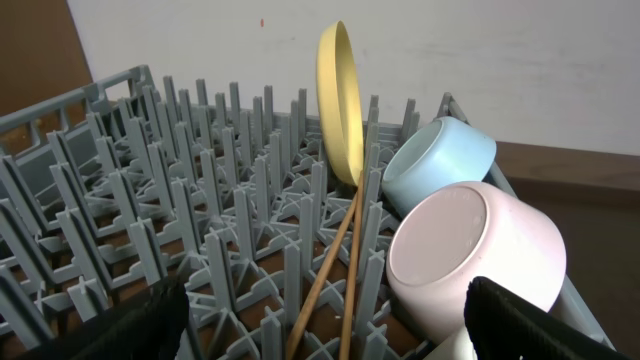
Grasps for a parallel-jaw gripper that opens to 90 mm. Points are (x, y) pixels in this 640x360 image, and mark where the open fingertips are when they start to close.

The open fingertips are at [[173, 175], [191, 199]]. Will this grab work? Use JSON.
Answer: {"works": false, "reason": "misses"}

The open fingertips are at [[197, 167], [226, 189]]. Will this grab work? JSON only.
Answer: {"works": true}

